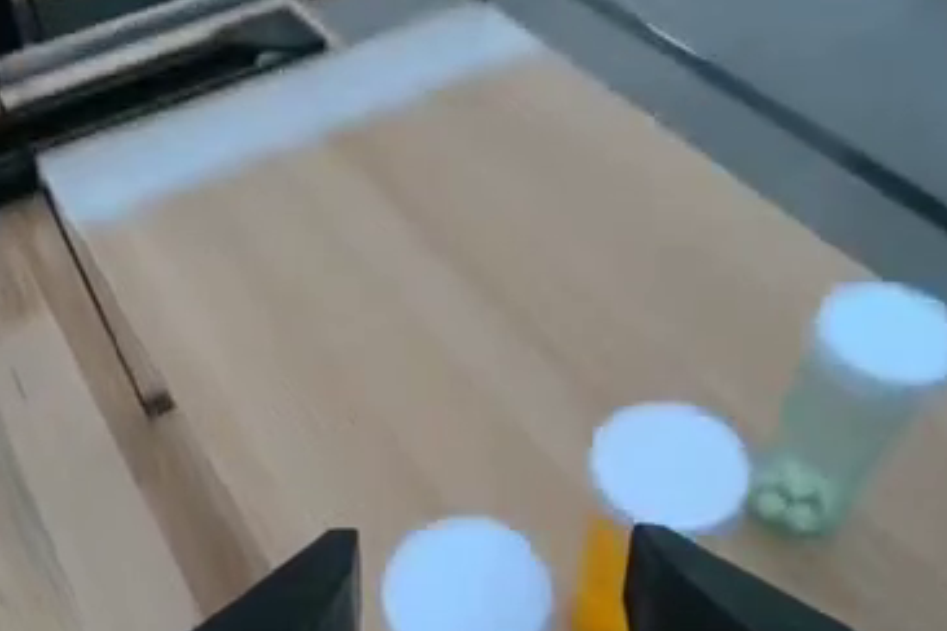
(1) For an observer opposite the camera and looking at it, does the pink bottle seen at 467,629 appear to the left of the pale bottle seen at 849,417?
Solution: no
(2) Someone meant to say 'the right one' of the orange-bodied bottle seen at 666,464 and the pink bottle seen at 467,629, as the camera sees them, but said 'the left one' by mistake. Which did they intend, the orange-bodied bottle seen at 666,464 or the pink bottle seen at 467,629?
Solution: the orange-bodied bottle
(3) Would sliding the pale bottle seen at 849,417 rightward in the image start closing the horizontal gap to the orange-bodied bottle seen at 666,464?
Solution: no
(4) If the image is covered over from the bottom upward, is the pink bottle seen at 467,629 hidden before the orange-bodied bottle seen at 666,464?
Solution: yes
